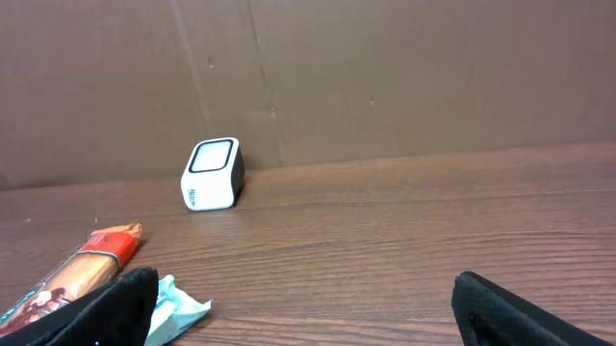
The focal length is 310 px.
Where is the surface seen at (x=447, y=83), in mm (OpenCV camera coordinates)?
(250, -157, 549)

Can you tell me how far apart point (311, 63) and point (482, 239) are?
0.40m

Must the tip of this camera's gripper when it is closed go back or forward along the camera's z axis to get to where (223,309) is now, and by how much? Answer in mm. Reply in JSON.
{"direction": "forward", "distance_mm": 237}

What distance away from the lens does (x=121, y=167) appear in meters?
0.75

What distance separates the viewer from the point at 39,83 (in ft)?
2.25

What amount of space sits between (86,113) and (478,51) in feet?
2.66

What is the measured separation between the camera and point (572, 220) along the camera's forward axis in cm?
37.1

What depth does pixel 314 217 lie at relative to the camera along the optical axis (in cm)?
46.6

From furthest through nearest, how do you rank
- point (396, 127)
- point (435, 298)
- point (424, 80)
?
point (396, 127) > point (424, 80) > point (435, 298)

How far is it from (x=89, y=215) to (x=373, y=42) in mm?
623

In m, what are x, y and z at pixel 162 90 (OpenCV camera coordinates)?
(-0.296, -0.168, 0.644)

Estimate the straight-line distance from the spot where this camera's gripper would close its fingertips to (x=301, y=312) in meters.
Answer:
0.24

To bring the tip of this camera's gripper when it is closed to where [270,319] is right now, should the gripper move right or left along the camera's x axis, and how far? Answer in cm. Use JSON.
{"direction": "left", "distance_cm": 3.4}

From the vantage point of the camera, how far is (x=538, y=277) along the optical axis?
0.31 meters

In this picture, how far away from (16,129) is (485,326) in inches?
40.11

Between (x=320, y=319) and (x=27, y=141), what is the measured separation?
34.23 inches

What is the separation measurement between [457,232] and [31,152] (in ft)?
3.18

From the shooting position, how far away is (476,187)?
1.539ft

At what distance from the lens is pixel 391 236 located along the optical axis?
398mm

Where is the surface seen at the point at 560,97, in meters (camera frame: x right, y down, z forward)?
(0.437, -0.127, 0.529)

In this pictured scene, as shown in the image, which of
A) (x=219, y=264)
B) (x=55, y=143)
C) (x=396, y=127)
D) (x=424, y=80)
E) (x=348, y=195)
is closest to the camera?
(x=219, y=264)

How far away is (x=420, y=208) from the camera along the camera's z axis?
44.6 centimetres

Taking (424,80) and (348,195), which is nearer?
(348,195)

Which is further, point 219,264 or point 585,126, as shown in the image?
point 585,126

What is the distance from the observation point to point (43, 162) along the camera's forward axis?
785mm

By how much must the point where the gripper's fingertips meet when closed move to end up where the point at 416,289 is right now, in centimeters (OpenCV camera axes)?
(11.3, 8.5, 22.1)
